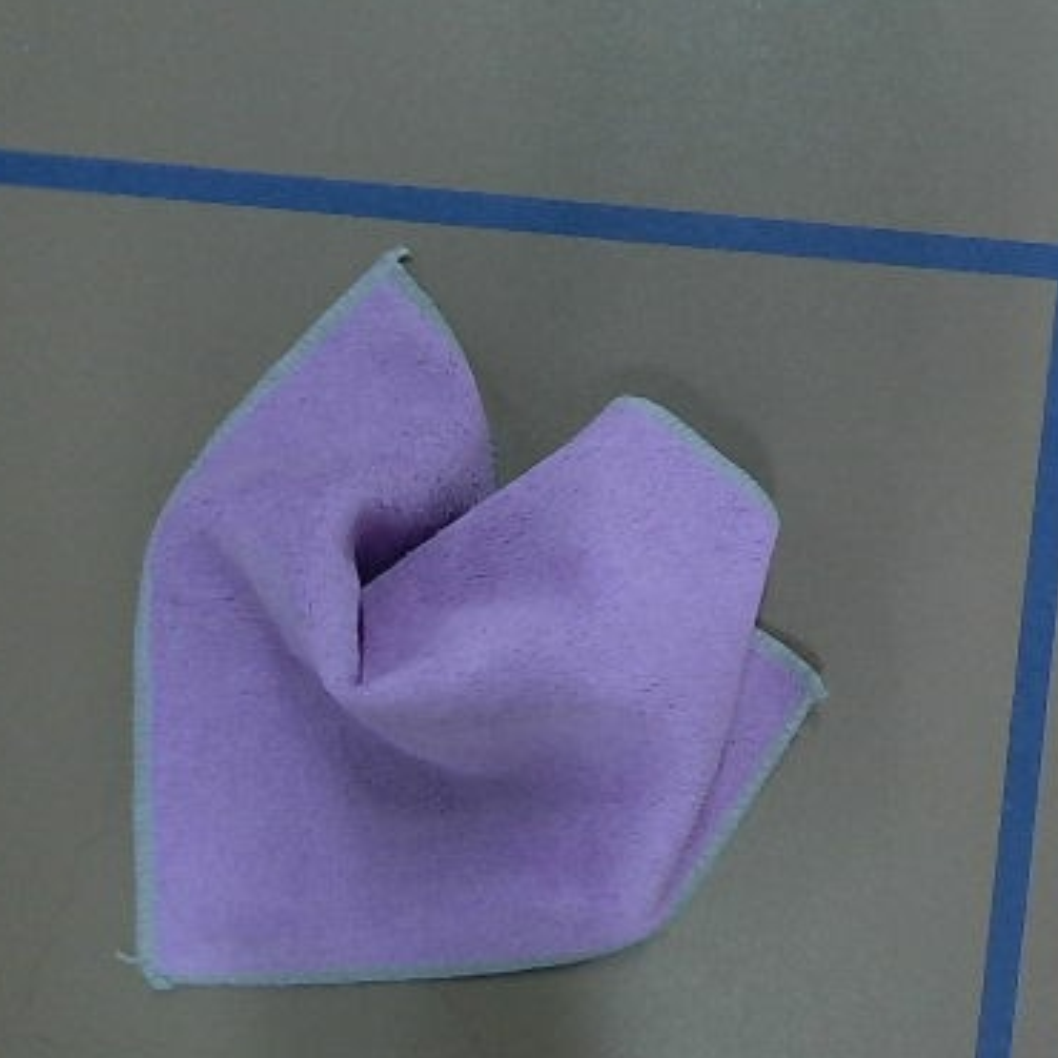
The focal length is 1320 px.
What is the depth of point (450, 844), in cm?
38.5
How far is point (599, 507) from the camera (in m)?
0.347
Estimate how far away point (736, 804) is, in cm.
38.6
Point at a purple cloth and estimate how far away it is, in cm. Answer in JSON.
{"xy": [458, 724], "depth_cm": 33.2}
